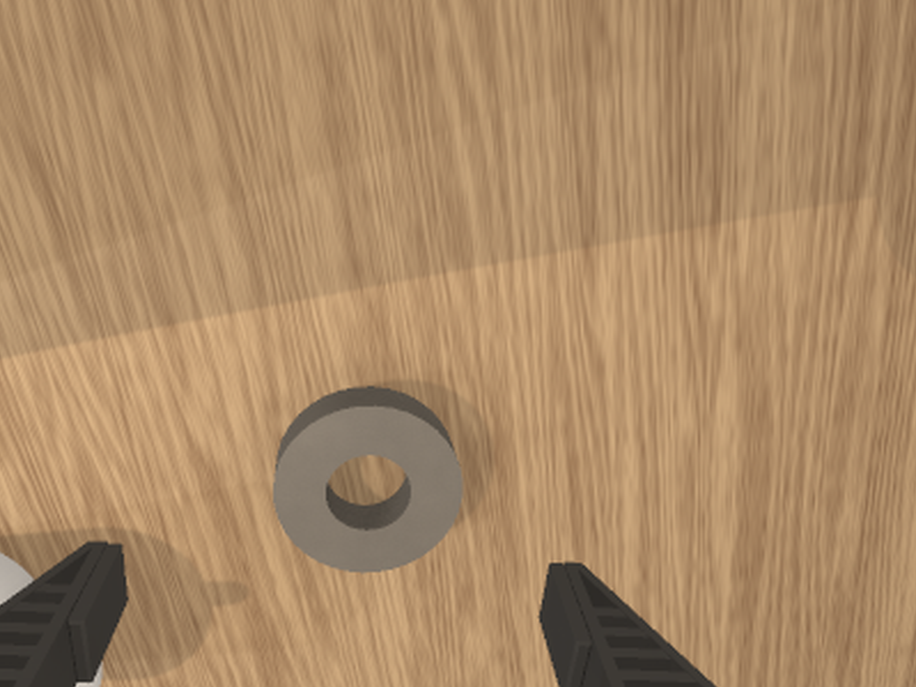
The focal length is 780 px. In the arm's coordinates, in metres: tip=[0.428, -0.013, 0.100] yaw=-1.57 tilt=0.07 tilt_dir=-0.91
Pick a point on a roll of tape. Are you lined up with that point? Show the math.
Roll of tape: at (386, 520)
Going straight down, the gripper lands at: (330, 308)
Error right in the picture ~ 0.024 m
Error up in the picture ~ -0.079 m
Picture right, in the arm's axes = (cos(yaw), sin(yaw)) = (cos(-1.57), sin(-1.57)) = (0.001, -1.000)
Picture up, in the arm's axes = (-sin(yaw), cos(yaw)) = (1.000, 0.001)
Move = error right * picture right + error up * picture up = 0.024 * (0.001, -1.000) + (-0.079) * (1.000, 0.001) = (-0.079, -0.024) m
Target = tip + move = (0.428, -0.013) + (-0.079, -0.024) = (0.349, -0.037) m
Distance to move = sqrt((-0.079)**2 + (-0.024)**2) = 0.083 m
Lined up (within 0.02 m)? 0.083 >= 0.02, so no
